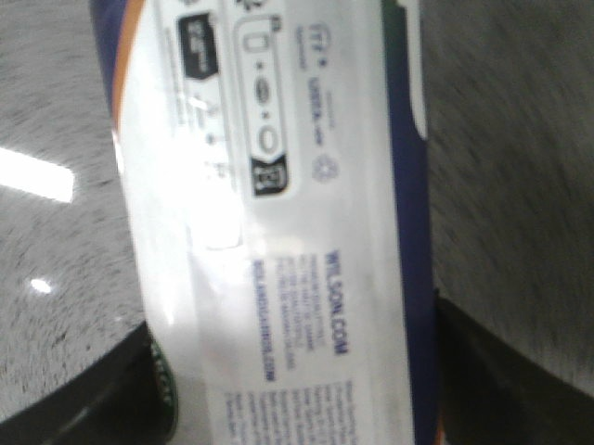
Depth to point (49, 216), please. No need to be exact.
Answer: approximately 25 cm
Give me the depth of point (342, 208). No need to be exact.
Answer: approximately 8 cm
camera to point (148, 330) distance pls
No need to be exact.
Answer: approximately 9 cm
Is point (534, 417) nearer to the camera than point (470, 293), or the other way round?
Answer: point (534, 417)
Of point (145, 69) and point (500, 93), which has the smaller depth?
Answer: point (145, 69)
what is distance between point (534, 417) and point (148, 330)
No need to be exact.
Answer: approximately 7 cm
